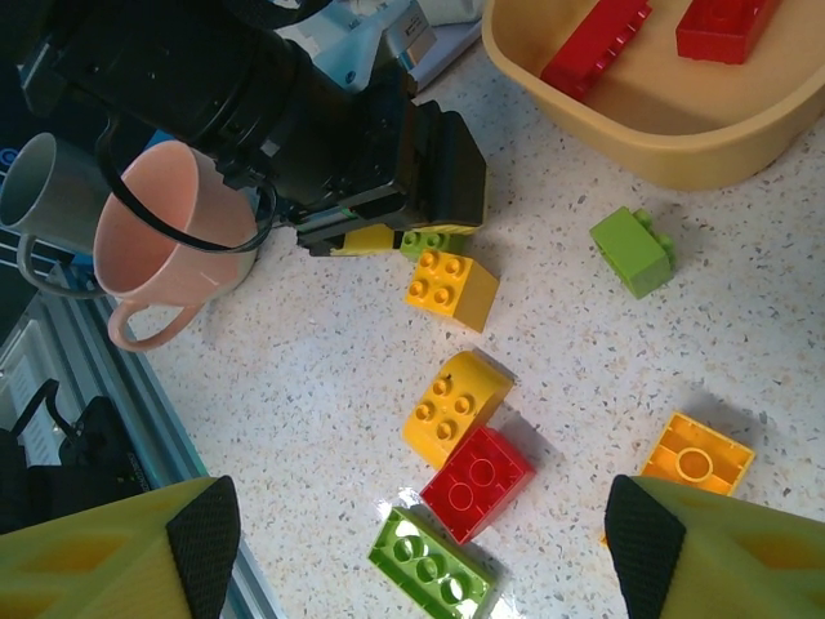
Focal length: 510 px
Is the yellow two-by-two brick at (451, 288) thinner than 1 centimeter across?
no
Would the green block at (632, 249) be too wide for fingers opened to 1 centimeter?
yes
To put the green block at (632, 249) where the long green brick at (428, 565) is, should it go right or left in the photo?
left
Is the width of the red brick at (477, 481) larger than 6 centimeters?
no
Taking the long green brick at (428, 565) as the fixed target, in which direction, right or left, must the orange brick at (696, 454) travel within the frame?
left
